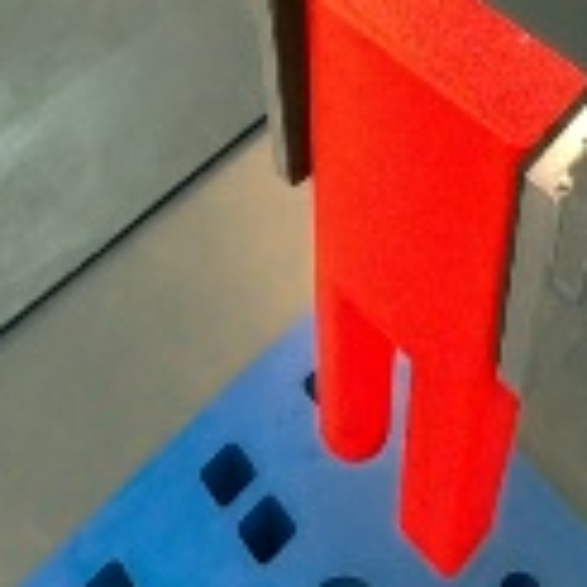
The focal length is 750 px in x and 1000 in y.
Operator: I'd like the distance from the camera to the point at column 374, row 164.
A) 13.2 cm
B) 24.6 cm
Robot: A)
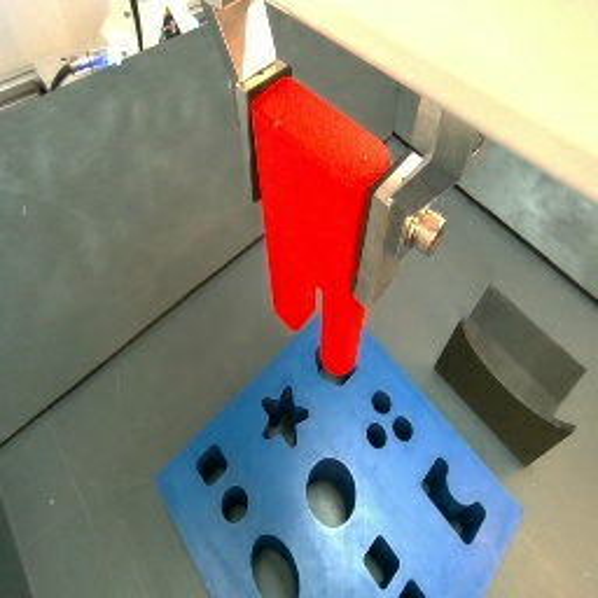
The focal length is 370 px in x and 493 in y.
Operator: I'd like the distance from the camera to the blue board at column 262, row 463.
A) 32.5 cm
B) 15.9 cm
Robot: A)
